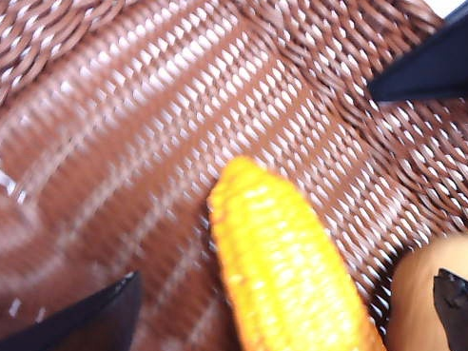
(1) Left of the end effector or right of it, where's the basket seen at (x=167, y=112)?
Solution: left
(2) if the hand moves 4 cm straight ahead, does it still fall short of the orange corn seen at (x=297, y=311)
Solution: no
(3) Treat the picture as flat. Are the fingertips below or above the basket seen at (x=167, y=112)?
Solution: below
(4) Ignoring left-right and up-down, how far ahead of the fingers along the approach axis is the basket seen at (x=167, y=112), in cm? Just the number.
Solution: 8.3
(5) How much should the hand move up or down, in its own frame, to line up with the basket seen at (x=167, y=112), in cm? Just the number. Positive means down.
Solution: -3.9
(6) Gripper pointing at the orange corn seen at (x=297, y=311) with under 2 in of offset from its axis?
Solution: yes
